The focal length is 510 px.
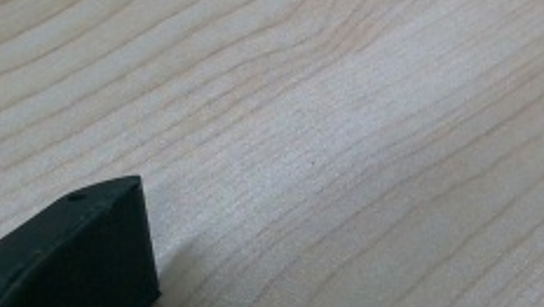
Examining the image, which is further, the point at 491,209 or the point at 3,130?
the point at 3,130

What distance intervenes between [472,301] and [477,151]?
32 mm

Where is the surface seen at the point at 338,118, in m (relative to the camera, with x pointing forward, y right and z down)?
(0.112, 0.015, -0.008)

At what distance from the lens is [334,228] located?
0.101 meters

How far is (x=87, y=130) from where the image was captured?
120 millimetres

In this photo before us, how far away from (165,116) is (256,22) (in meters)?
0.032

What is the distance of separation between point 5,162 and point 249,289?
0.200ft

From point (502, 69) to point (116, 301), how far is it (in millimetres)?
93

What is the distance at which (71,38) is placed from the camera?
13.4 centimetres

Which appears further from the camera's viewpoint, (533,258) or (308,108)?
(308,108)

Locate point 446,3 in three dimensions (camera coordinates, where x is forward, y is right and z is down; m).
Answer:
(0.124, 0.043, -0.037)

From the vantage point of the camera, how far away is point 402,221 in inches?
3.90

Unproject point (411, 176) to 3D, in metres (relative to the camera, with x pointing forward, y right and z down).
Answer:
(0.103, 0.029, 0.005)

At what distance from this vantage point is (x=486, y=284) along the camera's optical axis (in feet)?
0.297

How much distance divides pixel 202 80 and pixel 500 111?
0.222 ft

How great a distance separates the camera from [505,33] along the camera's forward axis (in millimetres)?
117

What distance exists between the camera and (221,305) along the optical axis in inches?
3.83

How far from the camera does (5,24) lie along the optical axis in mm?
139

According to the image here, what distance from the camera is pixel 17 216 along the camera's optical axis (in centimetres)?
11.3

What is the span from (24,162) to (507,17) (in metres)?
0.115
